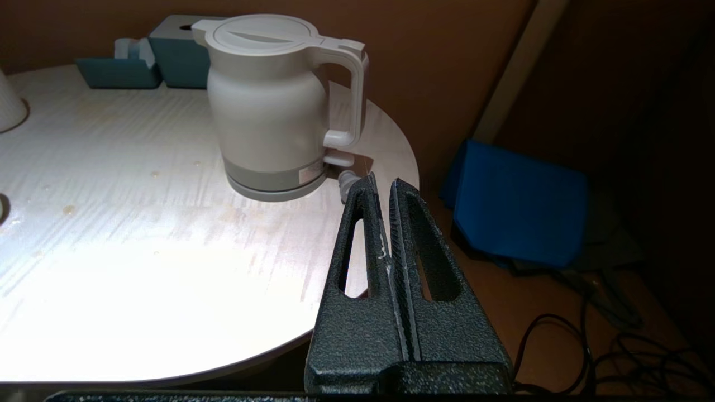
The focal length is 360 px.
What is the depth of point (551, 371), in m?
0.605
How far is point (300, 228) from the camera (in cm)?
42.4
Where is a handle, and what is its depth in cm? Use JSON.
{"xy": [341, 52], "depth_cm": 35.8}
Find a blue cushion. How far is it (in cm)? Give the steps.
Location: (517, 196)
Edge pixels: (500, 255), (529, 158)
Apparent size = sqrt((529 - 500)^2 + (255 - 158)^2) = 101 px
Actual size: about 22.2 cm
Depth = focal length * actual size / apparent size = 360 * 22.2 / 101 = 79.1 cm
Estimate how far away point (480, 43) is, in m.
0.728
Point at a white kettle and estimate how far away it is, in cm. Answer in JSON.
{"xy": [269, 51], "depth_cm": 33.8}
